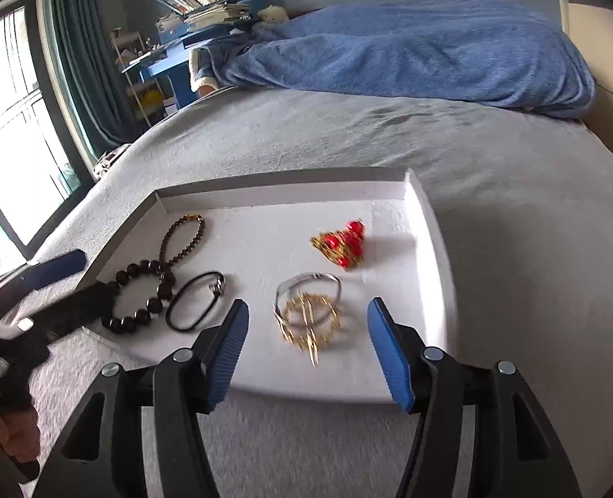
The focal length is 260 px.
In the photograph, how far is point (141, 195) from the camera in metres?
0.36

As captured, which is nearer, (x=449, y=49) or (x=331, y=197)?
(x=331, y=197)

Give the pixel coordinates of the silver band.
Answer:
[309, 298]

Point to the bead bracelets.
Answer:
(153, 281)

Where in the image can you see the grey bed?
(499, 176)

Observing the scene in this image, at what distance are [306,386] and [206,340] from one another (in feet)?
0.25

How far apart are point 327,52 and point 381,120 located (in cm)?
46.0

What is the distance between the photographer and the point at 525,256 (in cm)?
16.5

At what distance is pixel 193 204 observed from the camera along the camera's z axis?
10.96 inches

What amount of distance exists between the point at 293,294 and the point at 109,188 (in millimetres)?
465

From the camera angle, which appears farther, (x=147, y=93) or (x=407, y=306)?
(x=147, y=93)

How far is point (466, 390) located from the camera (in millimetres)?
62

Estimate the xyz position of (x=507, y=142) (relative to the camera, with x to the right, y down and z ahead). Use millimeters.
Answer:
(343, -178, 314)

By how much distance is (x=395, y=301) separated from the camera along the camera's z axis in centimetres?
16.4

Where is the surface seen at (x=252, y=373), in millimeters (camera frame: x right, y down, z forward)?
(-33, 77, 144)

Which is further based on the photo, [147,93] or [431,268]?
[147,93]

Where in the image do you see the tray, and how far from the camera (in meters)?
(431, 235), 0.159 meters

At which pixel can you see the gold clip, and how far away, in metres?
[309,323], 0.158 metres

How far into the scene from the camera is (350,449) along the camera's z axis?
10.5cm

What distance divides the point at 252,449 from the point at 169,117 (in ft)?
2.54

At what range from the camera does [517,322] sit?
13.1 cm

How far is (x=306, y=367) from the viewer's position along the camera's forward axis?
143mm
